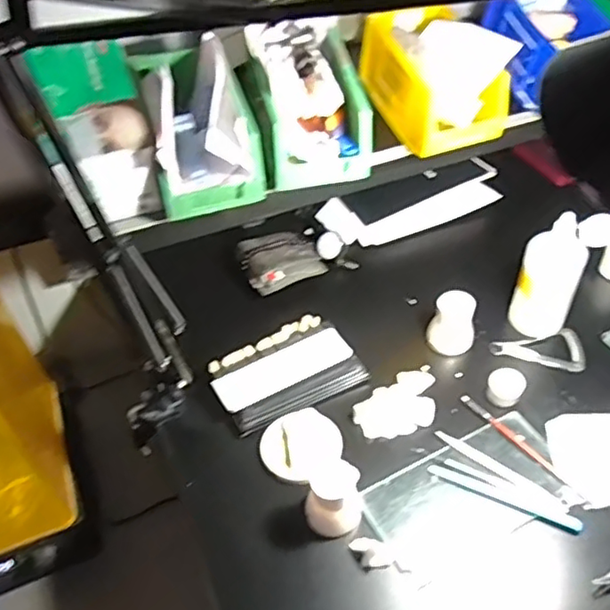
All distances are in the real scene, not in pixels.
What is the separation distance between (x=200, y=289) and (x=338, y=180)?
0.863ft

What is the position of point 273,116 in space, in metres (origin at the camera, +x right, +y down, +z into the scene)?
(-0.032, -0.188, 0.614)

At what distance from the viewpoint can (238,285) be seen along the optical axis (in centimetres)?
83.5

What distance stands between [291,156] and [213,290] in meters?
0.26

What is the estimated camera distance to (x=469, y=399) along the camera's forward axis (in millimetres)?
663

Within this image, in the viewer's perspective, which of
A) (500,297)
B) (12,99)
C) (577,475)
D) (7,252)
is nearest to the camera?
(12,99)

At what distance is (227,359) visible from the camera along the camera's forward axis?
27.36 inches

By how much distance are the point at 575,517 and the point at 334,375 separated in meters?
0.27

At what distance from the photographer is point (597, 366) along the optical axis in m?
0.70

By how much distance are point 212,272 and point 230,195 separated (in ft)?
0.70

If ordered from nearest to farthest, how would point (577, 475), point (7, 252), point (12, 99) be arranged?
point (12, 99) → point (577, 475) → point (7, 252)

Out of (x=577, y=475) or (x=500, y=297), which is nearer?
(x=577, y=475)

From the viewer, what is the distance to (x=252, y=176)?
24.22 inches

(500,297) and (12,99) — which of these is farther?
(500,297)

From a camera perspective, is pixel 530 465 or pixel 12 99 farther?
pixel 530 465

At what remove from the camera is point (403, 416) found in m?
0.66

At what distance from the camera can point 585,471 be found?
1.973 ft

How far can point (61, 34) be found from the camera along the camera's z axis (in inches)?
15.44

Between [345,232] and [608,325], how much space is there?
0.35 m

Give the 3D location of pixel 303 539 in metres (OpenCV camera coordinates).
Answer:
(-0.001, 0.220, 0.576)

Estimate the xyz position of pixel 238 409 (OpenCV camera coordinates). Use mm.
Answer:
(-70, 111, 651)

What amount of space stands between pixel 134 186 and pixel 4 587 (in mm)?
485

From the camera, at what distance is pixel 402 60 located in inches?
25.80
